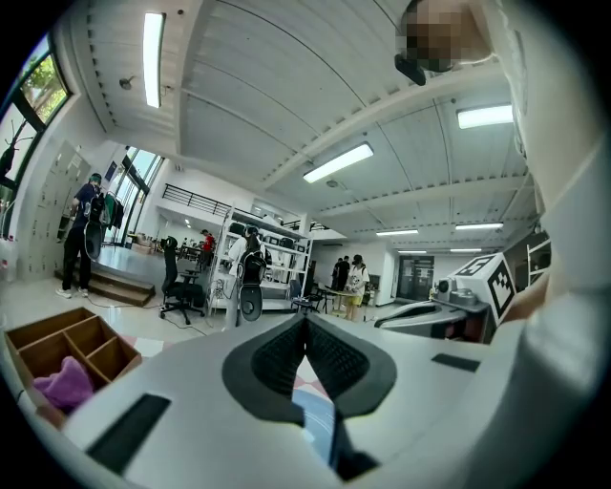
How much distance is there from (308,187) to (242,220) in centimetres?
162.8

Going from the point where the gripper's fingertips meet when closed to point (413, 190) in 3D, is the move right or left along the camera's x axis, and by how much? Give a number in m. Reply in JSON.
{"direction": "right", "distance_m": 2.196}

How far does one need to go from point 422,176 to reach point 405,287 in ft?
16.305

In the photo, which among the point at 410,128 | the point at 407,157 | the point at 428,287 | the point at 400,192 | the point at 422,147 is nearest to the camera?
the point at 410,128

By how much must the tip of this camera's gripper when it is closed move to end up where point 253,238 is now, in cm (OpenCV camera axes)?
(-65.6, -11.8, 165.8)

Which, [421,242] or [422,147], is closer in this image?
[422,147]

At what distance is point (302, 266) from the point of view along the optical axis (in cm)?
368.9

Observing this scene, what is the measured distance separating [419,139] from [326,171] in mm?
1413

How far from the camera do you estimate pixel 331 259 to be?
5640 millimetres

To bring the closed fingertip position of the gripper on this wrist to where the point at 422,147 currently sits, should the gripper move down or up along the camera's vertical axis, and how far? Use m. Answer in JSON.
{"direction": "up", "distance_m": 1.401}

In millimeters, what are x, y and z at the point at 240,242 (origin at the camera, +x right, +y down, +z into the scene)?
(-791, -16, 1682)

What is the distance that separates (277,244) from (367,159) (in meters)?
2.342

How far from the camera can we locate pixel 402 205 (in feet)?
9.866

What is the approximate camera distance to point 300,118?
152.8 centimetres

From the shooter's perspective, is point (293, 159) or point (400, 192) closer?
point (293, 159)

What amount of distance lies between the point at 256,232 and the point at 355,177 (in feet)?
6.750

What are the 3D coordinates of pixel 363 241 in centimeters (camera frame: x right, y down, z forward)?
(230.8, -8.8, 544.0)

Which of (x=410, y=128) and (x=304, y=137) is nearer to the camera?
(x=410, y=128)

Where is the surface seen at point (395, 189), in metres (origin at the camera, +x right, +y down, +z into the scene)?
(1.857, -1.100, 2.559)

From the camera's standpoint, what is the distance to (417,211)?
3058 mm

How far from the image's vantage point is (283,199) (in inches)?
148.98

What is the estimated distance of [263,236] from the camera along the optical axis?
2.852 metres

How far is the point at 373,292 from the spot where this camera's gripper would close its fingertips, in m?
6.040

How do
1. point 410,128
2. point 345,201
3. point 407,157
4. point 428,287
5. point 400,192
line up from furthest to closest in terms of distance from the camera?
point 428,287
point 345,201
point 400,192
point 407,157
point 410,128

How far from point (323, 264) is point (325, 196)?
304.5 cm

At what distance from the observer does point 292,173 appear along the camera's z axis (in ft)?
8.964

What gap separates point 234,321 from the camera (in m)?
1.595
